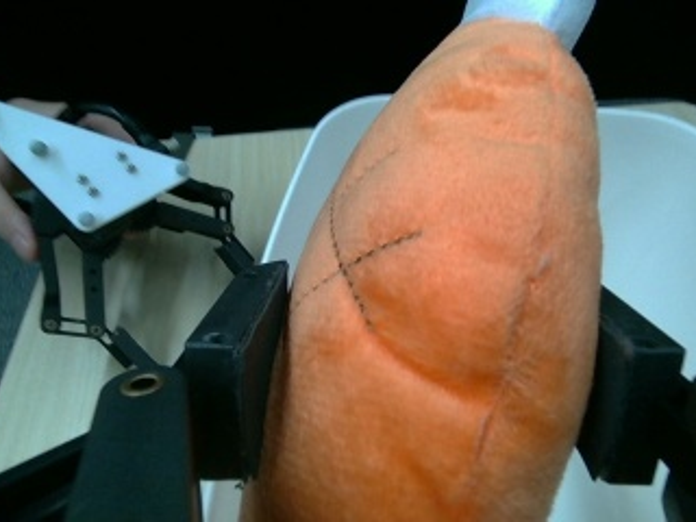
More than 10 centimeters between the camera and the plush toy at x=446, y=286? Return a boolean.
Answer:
False
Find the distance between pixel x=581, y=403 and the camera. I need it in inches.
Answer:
It's about 2.7 inches away.
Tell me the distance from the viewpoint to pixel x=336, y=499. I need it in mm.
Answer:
Its depth is about 69 millimeters.
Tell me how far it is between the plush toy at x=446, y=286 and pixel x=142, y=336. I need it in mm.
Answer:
About 305 millimeters.
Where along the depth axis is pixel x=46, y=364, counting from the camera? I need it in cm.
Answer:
Looks like 31.2 centimeters.
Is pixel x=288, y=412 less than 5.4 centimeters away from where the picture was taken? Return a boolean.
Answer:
False
